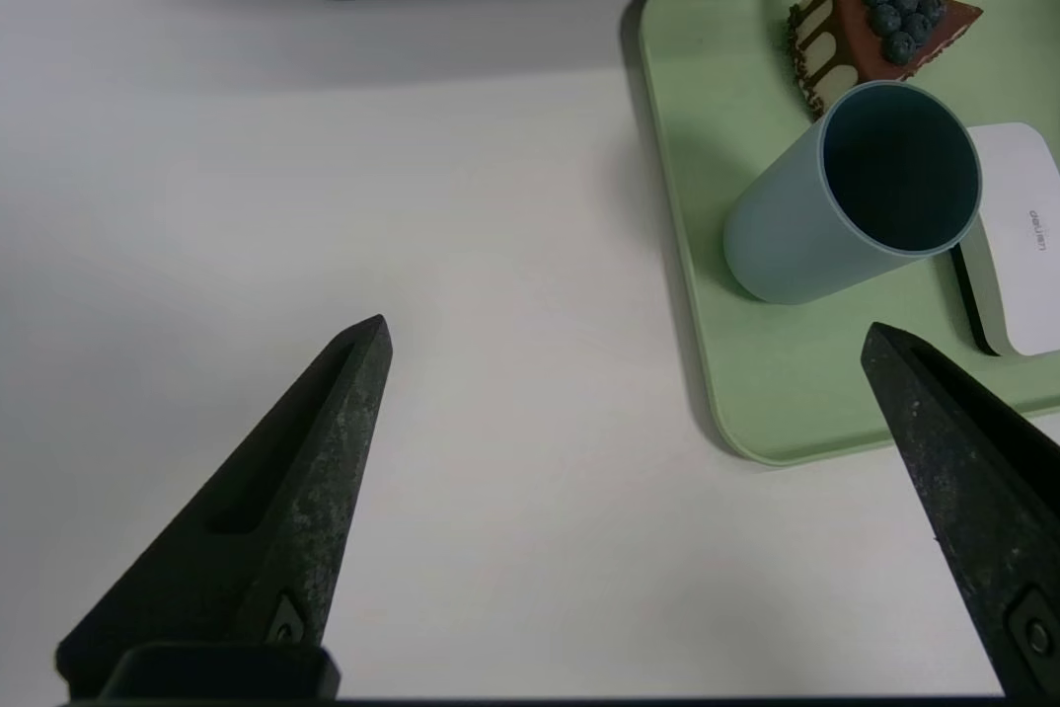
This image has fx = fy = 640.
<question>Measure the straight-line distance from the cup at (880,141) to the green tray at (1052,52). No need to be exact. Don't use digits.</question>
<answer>Nine inches.</answer>
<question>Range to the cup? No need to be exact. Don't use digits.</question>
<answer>Eleven inches.</answer>
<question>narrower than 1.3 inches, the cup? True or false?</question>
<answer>False.</answer>
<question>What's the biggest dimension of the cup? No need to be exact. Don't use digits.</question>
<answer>Four inches.</answer>
